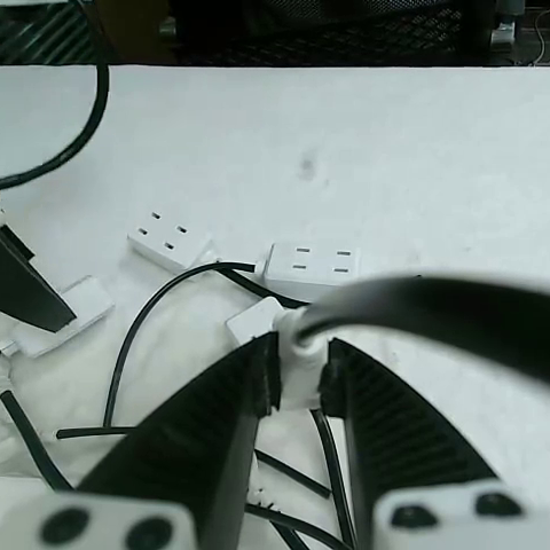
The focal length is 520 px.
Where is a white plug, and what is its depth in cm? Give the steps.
Pixel: (306, 269)
Edges: (264, 272), (359, 272)
Span in pixels = 359 − 264 = 95 px
True span ≈ 5.0 cm
Depth = focal length × true span / span in pixels = 520 × 5.0 / 95 = 27.4 cm
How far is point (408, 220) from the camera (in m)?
0.306
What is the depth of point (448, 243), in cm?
29.1
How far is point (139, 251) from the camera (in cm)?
31.1
